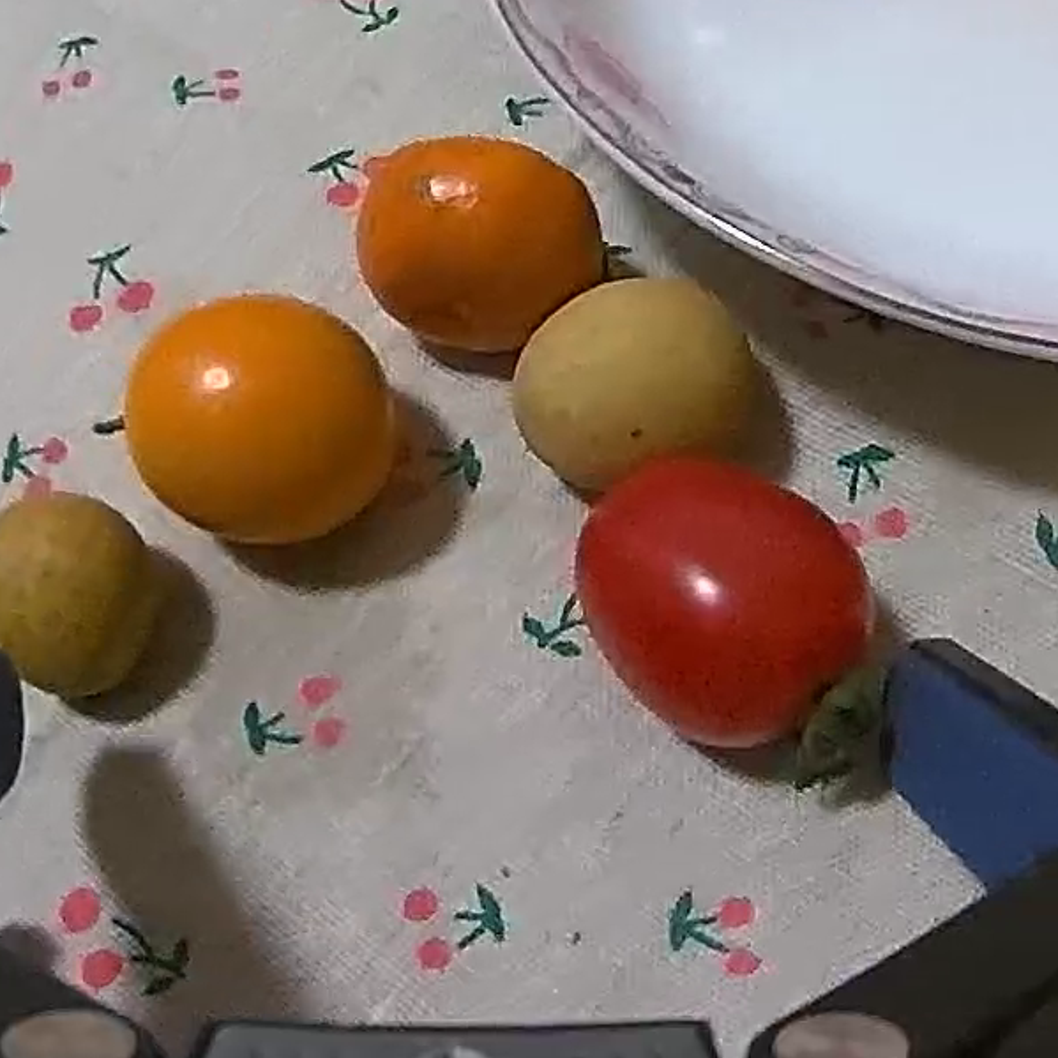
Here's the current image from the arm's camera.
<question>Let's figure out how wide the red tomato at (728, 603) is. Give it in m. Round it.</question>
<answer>0.03m</answer>
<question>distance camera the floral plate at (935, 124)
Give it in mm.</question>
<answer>195mm</answer>
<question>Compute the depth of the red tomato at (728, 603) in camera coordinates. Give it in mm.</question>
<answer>141mm</answer>
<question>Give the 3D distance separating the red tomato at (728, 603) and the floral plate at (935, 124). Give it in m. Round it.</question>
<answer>0.10m</answer>
